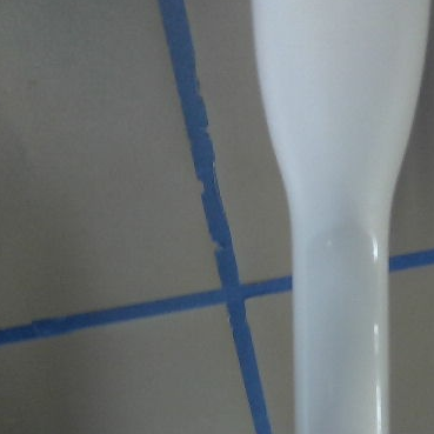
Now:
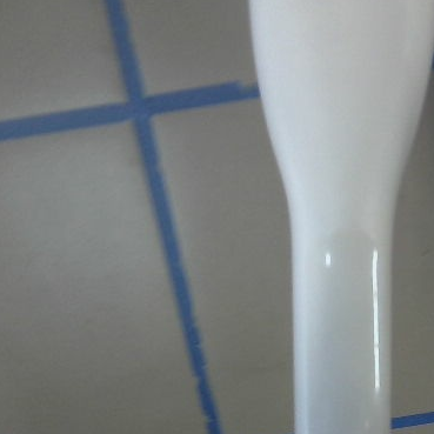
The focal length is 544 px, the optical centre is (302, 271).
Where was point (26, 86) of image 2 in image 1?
out of view
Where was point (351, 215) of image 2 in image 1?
moved
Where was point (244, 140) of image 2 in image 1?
out of view
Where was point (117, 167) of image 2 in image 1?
out of view
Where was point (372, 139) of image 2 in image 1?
moved
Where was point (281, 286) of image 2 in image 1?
out of view
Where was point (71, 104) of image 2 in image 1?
out of view
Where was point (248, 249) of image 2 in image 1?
out of view
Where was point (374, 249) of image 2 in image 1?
moved
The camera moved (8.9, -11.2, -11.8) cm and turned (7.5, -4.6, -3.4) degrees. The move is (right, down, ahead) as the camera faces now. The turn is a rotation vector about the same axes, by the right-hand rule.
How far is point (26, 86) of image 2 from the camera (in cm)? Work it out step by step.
Same point in image 1: out of view, so can't triangulate
Depth by eye ≈ 28.0 cm
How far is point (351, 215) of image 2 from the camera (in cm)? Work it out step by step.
Same point in image 1: it moved, so can't triangulate
Depth by eye ≈ 12.6 cm
